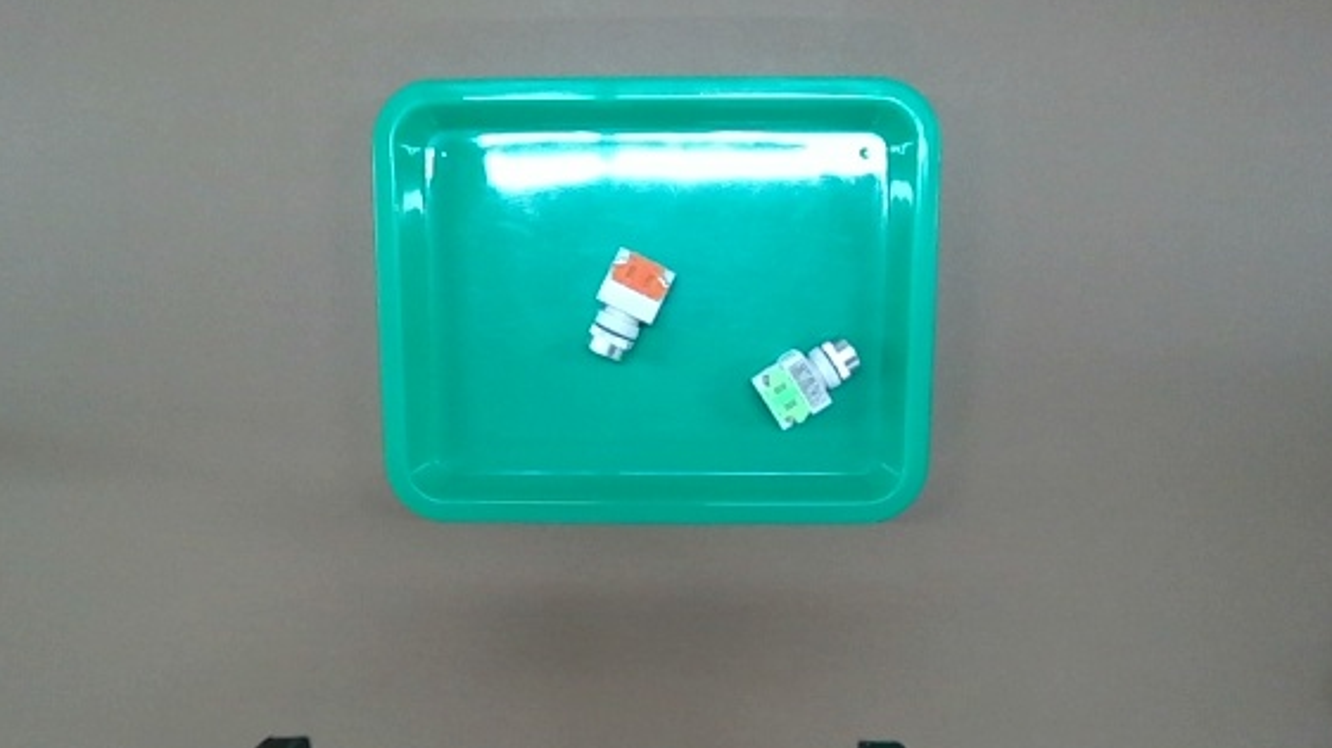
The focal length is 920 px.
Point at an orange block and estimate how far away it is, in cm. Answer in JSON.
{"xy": [630, 302], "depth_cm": 54.1}
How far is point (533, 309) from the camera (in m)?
0.577
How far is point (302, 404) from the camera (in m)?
0.588
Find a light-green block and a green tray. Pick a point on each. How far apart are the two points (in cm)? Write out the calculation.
Light-green block: pixel (798, 381), depth ≈ 55.0 cm
Green tray: pixel (473, 309), depth ≈ 57.8 cm
Difference in the image plane ≈ 20.4 cm
Depth difference = 57.8 - 55.0 = 2.8 cm
Total distance = sqrt(difference in the image plane^2 + depth difference^2) = sqrt(20.4^2 + 2.8^2) = 20.6 cm
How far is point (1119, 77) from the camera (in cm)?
55.1
